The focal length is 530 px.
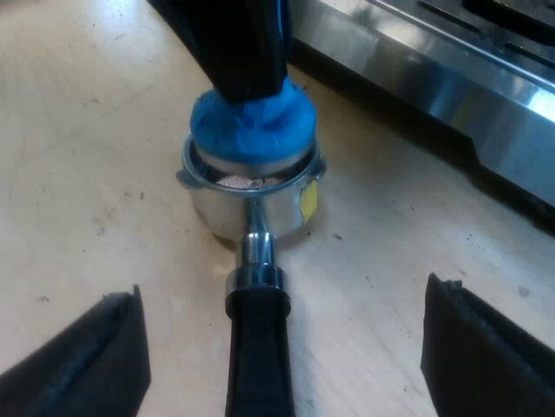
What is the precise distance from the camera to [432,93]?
259 mm

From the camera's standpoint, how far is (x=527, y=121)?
0.233 metres

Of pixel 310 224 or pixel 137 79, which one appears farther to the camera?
pixel 137 79

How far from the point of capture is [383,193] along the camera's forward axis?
267 mm

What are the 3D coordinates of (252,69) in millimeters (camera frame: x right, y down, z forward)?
(-11, -50, 178)

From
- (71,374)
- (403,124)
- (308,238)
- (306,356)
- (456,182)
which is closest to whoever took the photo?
(71,374)

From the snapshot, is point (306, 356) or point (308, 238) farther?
point (308, 238)

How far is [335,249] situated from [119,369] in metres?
0.158

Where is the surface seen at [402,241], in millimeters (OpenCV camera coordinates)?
(55, 11, 248)

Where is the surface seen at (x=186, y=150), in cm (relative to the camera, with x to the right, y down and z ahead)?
(-4.2, -2.8, 22.5)

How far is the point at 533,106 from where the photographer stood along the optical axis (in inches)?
9.11

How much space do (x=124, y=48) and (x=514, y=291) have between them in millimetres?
264

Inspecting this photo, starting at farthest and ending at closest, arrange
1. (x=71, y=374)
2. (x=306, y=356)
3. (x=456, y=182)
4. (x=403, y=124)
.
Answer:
(x=403, y=124)
(x=456, y=182)
(x=306, y=356)
(x=71, y=374)

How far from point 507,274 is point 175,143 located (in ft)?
0.580

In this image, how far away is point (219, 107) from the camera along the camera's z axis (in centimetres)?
19.9

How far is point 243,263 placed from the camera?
0.216 m

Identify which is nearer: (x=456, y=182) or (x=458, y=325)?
(x=458, y=325)

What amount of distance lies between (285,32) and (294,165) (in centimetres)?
5.0

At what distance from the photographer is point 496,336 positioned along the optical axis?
0.087 meters

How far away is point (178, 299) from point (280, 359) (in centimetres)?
6.2

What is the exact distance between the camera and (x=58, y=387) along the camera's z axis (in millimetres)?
75

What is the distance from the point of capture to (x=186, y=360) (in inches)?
8.26

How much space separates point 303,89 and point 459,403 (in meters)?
0.244
